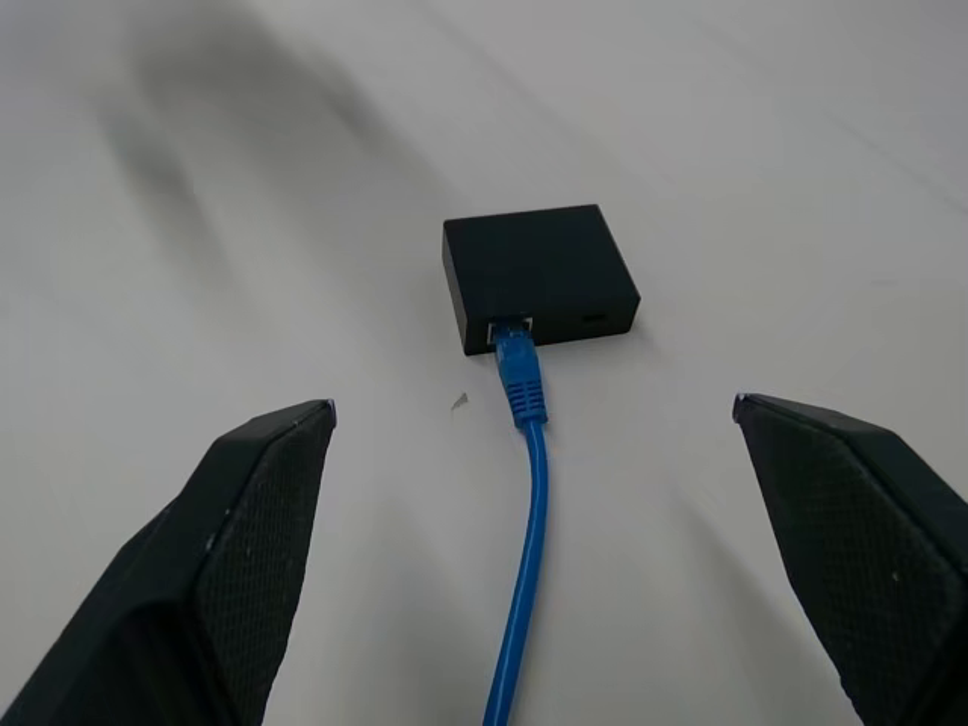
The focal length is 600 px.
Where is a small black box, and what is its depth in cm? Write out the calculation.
Pixel: (546, 268)
Edges: (450, 289), (624, 264)
Span in pixels = √((624 − 450)² + (289 − 264)²) = 176 px
Physical span ≈ 5.7 cm
Distance = focal length × physical span ÷ span in pixels = 600 × 5.7 ÷ 176 = 19.4 cm
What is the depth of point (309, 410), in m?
0.09
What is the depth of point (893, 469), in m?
0.07
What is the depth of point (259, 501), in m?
0.07
